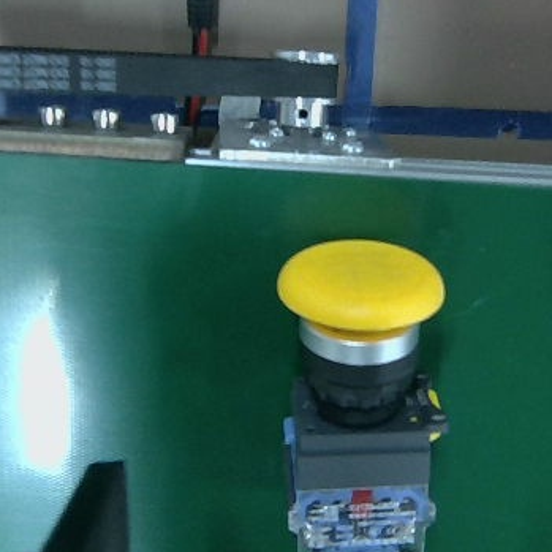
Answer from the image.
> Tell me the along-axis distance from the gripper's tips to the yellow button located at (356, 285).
Still 0.9 inches.
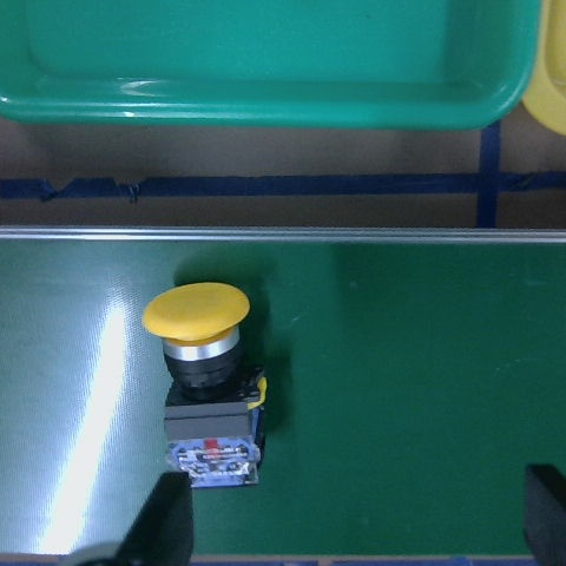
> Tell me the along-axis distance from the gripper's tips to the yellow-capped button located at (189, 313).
Still 1.8 inches.
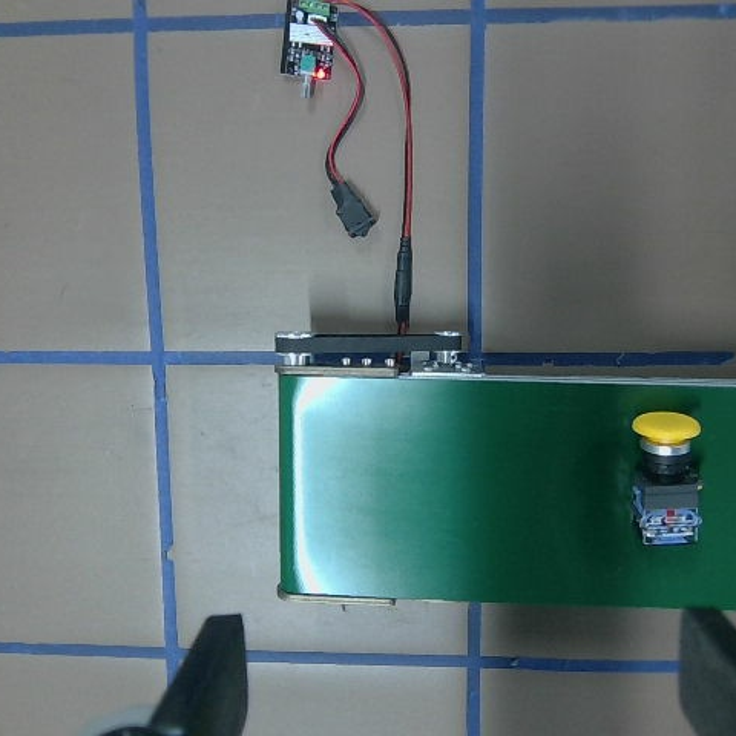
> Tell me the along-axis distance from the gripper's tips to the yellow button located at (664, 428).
Still 11.0 inches.
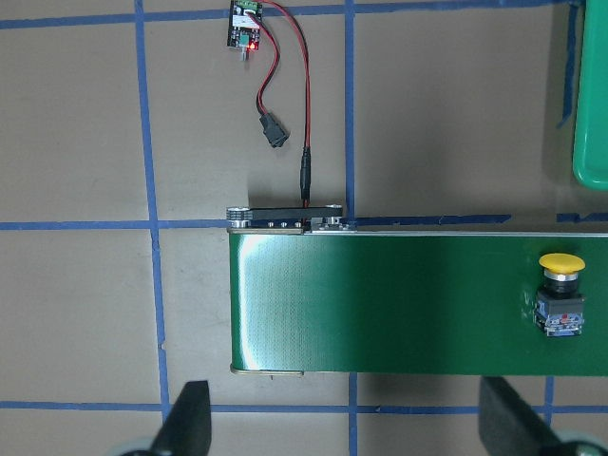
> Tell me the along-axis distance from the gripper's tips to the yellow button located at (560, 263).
Still 10.9 inches.
